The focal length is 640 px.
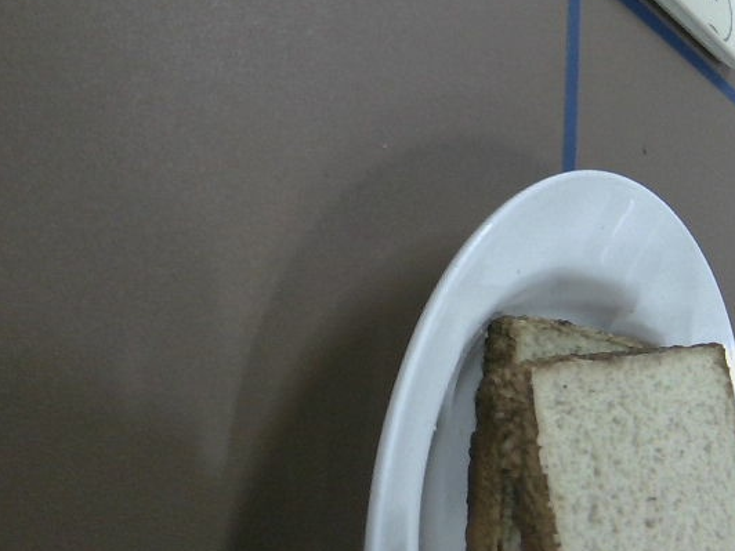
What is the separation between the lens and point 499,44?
9.69 inches

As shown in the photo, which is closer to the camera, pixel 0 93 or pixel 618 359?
pixel 0 93

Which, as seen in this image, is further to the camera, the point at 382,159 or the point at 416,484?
the point at 382,159

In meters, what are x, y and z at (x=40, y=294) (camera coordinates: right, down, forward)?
(-0.068, 0.004, 0.132)

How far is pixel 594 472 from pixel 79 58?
17.7 cm

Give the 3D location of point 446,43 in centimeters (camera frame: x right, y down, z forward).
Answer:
(2.8, -8.1, 22.6)

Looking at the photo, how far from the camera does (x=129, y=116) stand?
0.484 feet

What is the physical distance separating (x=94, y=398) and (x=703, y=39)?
14.61 inches

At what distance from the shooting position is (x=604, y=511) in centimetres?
19.1

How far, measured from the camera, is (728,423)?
22.8cm

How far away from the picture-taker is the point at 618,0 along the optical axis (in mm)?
313

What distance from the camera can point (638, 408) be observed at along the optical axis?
0.21 metres

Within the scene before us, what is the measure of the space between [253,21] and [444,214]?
0.09 metres

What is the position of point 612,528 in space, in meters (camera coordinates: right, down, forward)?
(0.072, 0.074, 0.191)

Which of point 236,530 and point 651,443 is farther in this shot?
point 651,443

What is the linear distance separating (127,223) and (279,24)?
73 mm

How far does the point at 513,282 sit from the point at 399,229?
3.9 cm

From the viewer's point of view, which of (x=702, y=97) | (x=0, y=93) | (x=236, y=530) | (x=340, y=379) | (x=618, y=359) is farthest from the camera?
(x=702, y=97)

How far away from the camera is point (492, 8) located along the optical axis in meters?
0.24

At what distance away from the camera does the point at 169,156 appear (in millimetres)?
153

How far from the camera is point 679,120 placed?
0.35m

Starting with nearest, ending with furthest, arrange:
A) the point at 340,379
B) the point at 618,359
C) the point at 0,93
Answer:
1. the point at 0,93
2. the point at 340,379
3. the point at 618,359
